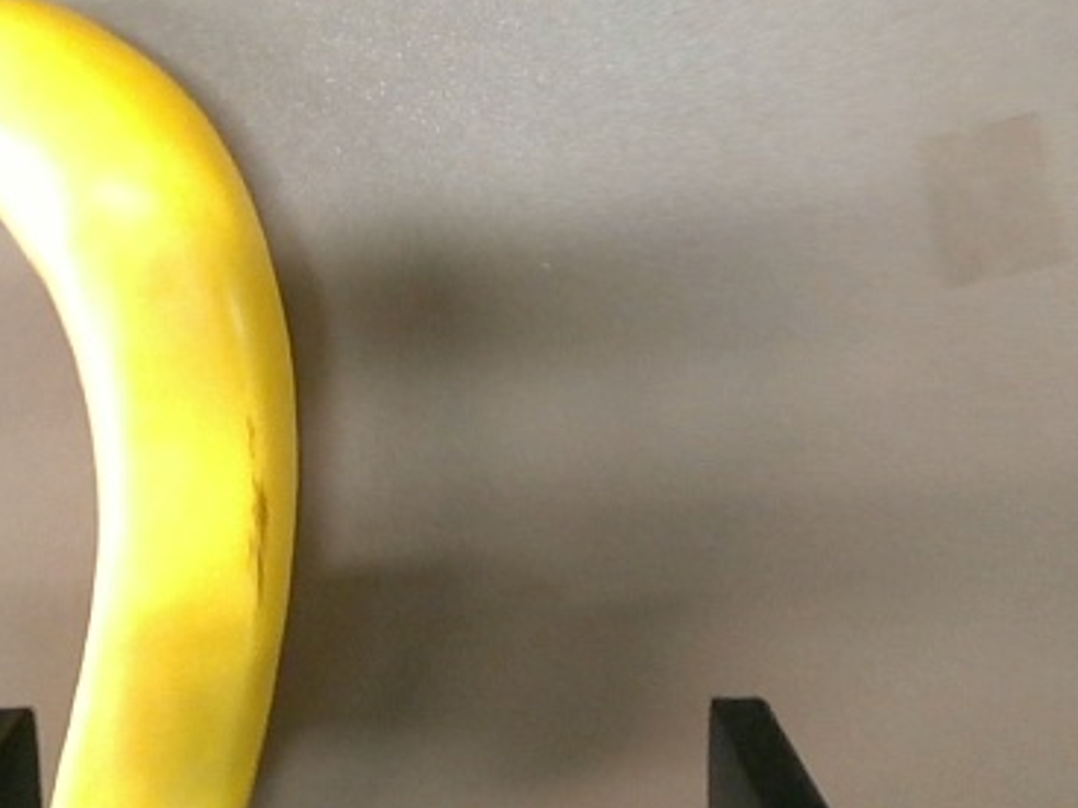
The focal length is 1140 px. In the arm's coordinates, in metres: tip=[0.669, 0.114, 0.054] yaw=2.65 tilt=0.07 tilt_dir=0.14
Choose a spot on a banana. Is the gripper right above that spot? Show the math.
Banana: at (194, 464)
Spot straight below the gripper: (417, 571)
Offset right in the image ≈ -0.033 m
Offset up in the image ≈ 0.032 m
Image right, in the arm's axes = (cos(yaw), sin(yaw)) = (cos(2.65), sin(2.65)) = (-0.882, 0.472)
Image up, in the arm's axes = (-sin(yaw), cos(yaw)) = (-0.472, -0.882)
Move = offset right * image right + offset up * image up = -0.033 * (-0.882, 0.472) + 0.032 * (-0.472, -0.882) = (0.014, -0.044) m
Target = tip + move = (0.669, 0.114) + (0.014, -0.044) = (0.683, 0.070) m
Distance to move = sqrt(0.014^2 + (-0.044)^2) = 0.046 m
Lined up (within 0.02 m)? 0.046 >= 0.02, so no
